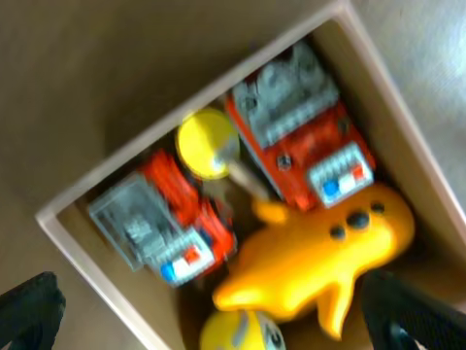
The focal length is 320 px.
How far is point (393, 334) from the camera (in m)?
0.082
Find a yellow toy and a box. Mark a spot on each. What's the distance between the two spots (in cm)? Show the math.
Yellow toy: pixel (240, 330), depth: about 21.2 cm
Box: pixel (445, 266), depth: about 20.2 cm
Difference across the image: about 14.0 cm
Depth difference = 21.2 - 20.2 = 1.0 cm
Straight-line distance = sqrt(difference across the image^2 + depth difference^2) = sqrt(14.0^2 + 1.0^2) = 14.0 cm
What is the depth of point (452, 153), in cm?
25.1
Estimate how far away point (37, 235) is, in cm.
28.7
